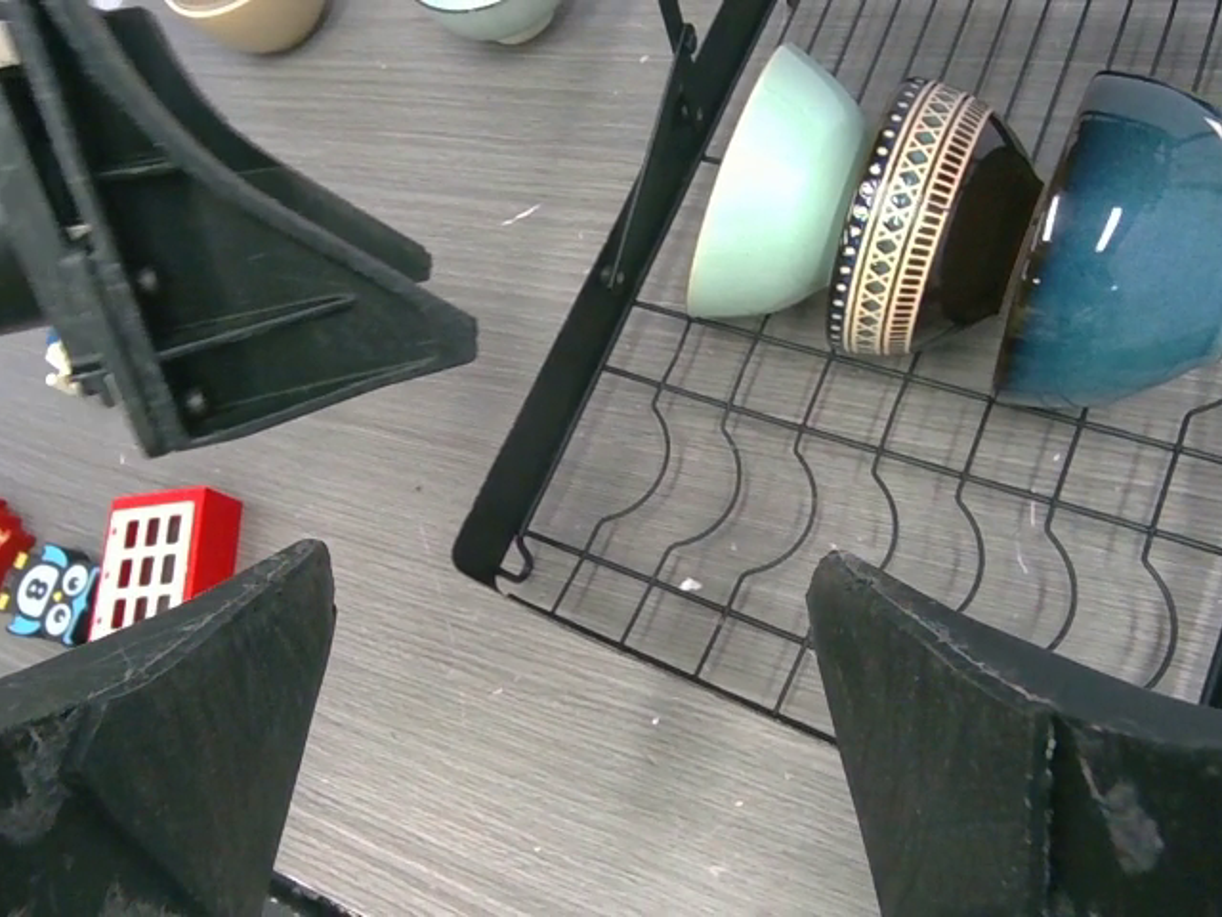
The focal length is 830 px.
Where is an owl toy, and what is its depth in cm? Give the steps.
Location: (46, 593)
Edge pixels: (36, 635), (55, 545)
Apparent size = sqrt((55 - 36)**2 + (635 - 545)**2) = 92 px
True size ~ 5.2 cm
Distance = focal length * true size / apparent size = 830 * 5.2 / 92 = 46.9 cm
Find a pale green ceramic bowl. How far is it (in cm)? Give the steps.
Location: (795, 153)
Edge pixels: (746, 316), (819, 65)
Apparent size = sqrt((819 - 746)**2 + (316 - 65)**2) = 261 px
True size ~ 10.2 cm
Distance = focal length * true size / apparent size = 830 * 10.2 / 261 = 32.4 cm
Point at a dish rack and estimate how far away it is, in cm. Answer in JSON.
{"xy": [716, 453], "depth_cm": 39.8}
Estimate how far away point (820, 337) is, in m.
0.389
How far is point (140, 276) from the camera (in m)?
0.182
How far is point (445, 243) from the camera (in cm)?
49.3
